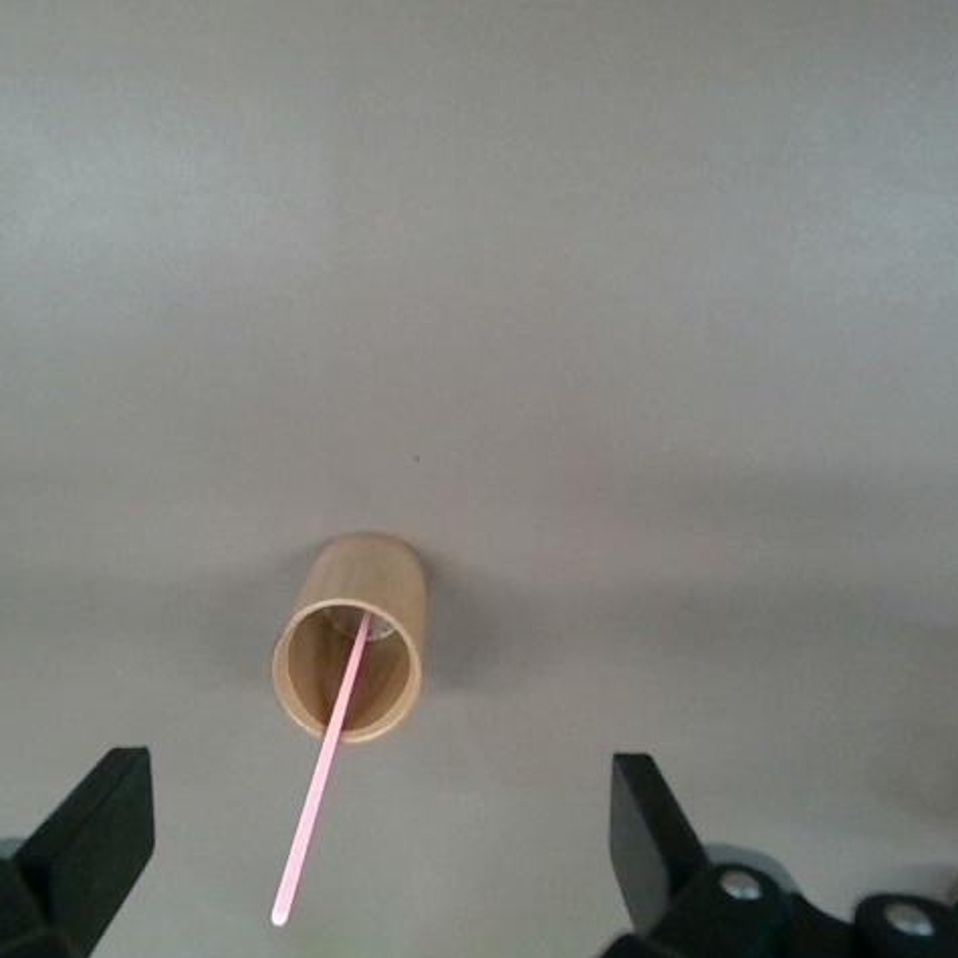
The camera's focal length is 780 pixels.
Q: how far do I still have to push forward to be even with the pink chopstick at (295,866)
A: It's 174 millimeters.
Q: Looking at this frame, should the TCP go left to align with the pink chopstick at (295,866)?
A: yep
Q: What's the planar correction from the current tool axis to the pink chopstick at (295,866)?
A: It's 53 millimeters to the left and 133 millimeters down in the gripper's frame.
